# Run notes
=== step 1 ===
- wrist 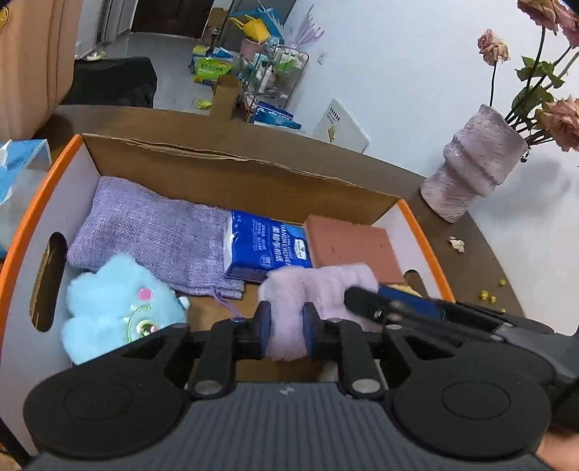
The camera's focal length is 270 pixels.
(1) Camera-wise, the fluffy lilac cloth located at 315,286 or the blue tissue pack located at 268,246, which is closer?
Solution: the fluffy lilac cloth
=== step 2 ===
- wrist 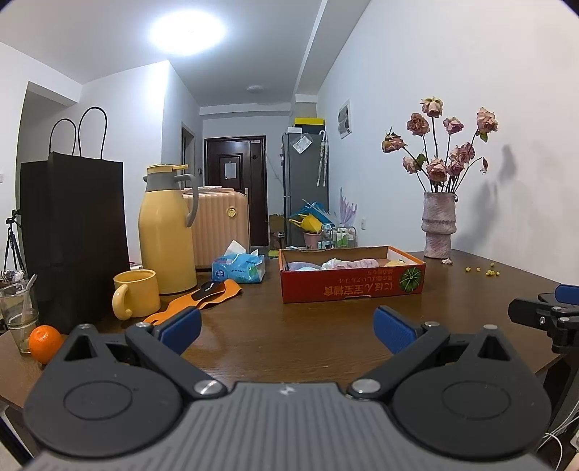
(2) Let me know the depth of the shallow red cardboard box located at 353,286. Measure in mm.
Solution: 541 mm
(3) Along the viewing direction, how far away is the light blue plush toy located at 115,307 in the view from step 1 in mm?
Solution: 127 mm
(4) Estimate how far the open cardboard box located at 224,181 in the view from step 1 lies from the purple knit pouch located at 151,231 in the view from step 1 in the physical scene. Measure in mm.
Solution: 78 mm
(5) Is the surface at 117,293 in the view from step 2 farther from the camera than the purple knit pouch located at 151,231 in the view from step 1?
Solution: yes
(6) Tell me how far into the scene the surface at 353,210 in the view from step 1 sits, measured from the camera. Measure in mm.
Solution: 278 mm
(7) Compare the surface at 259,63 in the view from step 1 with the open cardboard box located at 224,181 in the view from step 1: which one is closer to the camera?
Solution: the open cardboard box located at 224,181 in the view from step 1
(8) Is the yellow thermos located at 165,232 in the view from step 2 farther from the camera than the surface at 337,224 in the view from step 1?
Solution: yes
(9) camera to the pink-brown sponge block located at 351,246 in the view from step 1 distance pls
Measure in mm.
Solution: 251 mm
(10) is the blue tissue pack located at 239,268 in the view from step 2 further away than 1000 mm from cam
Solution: no
